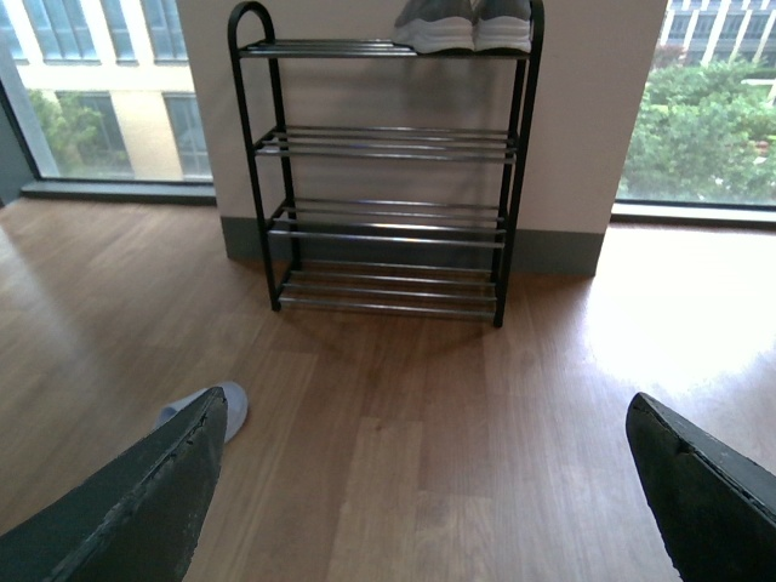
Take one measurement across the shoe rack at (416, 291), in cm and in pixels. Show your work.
Actual span ≈ 51.1 cm
Opposite edges: (248, 164), (526, 163)
Apparent span = √((526 − 248)² + (164 − 163)²) = 278 px
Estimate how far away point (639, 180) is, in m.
1.429
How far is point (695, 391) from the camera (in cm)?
82.3
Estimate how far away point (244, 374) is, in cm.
85.9
